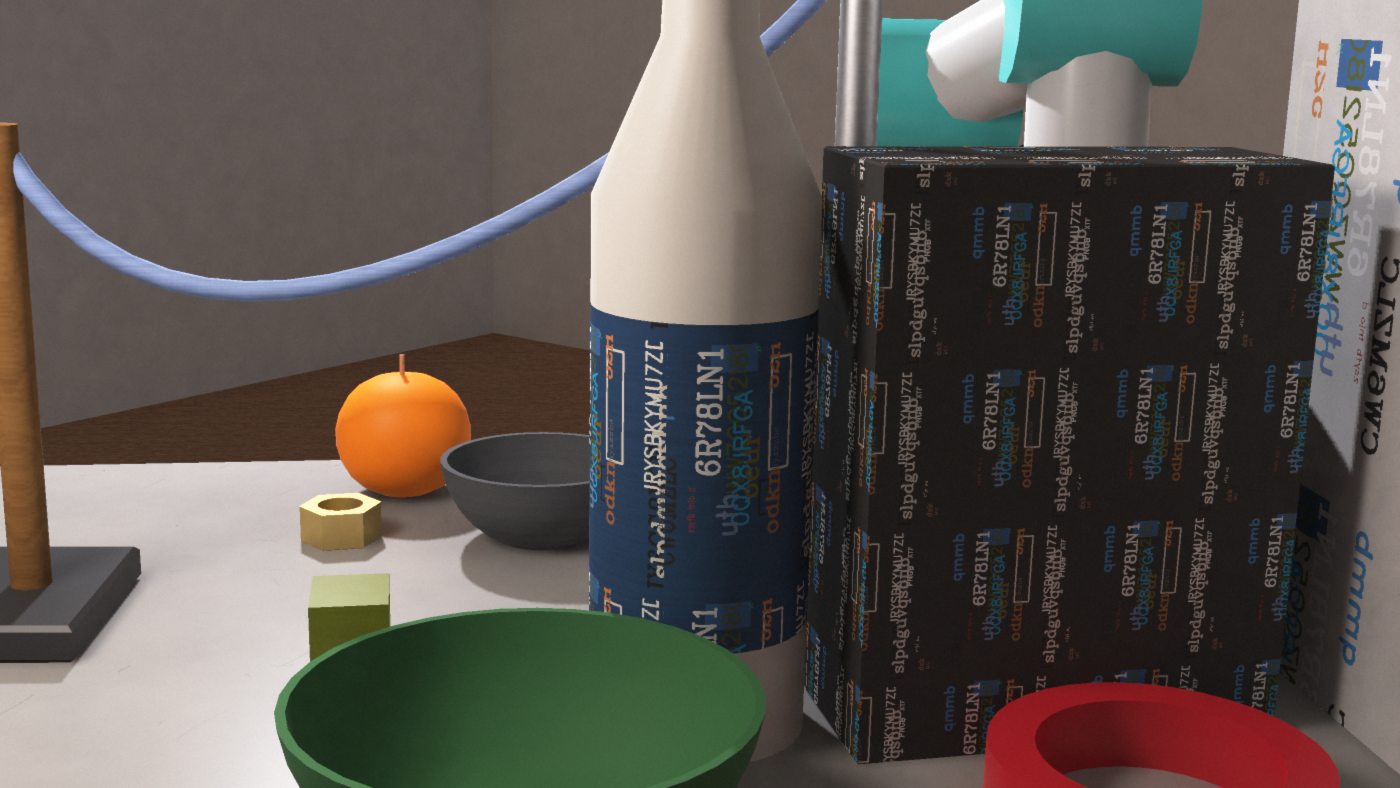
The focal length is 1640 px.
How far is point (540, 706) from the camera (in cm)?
53.8
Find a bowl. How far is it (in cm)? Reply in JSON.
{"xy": [520, 504], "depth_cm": 72.7}
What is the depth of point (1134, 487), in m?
0.55
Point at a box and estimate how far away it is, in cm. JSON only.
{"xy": [1054, 428], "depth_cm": 53.7}
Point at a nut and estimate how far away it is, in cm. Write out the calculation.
Pixel: (340, 521)
Opposite edges: (300, 524), (380, 519)
Apparent size = √((380 - 300)² + (524 - 519)²) = 80 px
True size ≈ 3.7 cm
Distance from the camera = focal length · true size / apparent size = 1640 · 3.7 / 80 = 75.8 cm
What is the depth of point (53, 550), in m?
0.70
